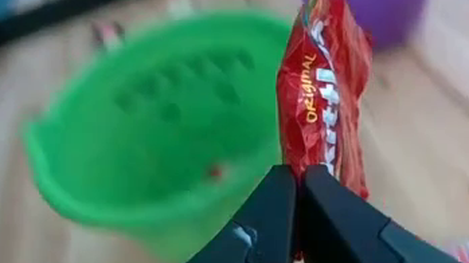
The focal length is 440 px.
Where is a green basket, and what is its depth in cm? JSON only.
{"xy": [161, 117], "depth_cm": 32.7}
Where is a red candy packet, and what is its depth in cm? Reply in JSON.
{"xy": [323, 75], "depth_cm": 11.9}
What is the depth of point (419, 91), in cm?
38.2
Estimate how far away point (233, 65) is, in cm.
31.2
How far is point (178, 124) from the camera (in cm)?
33.6
